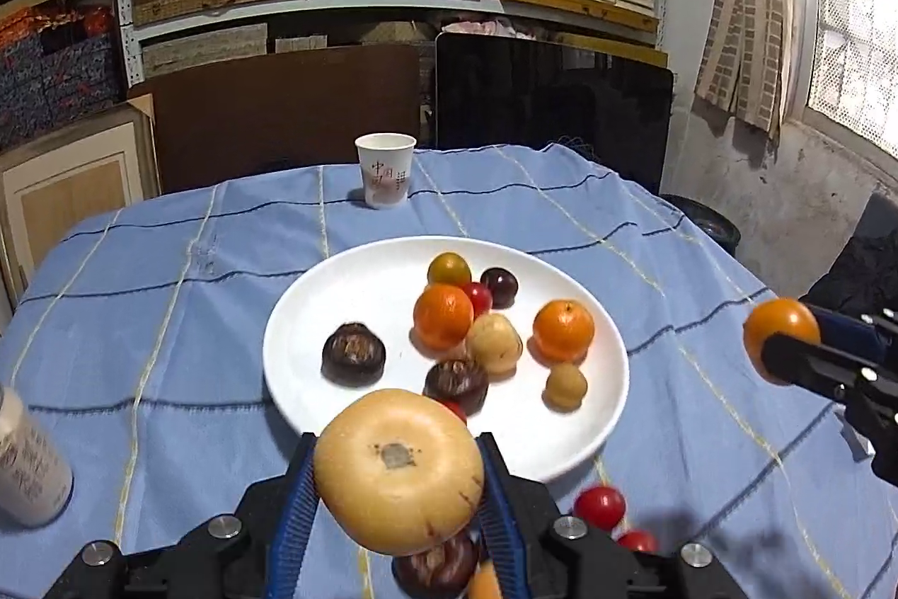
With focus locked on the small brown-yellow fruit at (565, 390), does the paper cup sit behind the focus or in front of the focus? behind the focus
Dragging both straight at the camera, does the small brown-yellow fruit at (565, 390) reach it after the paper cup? no
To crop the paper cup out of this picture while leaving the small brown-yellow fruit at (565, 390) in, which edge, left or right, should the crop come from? left
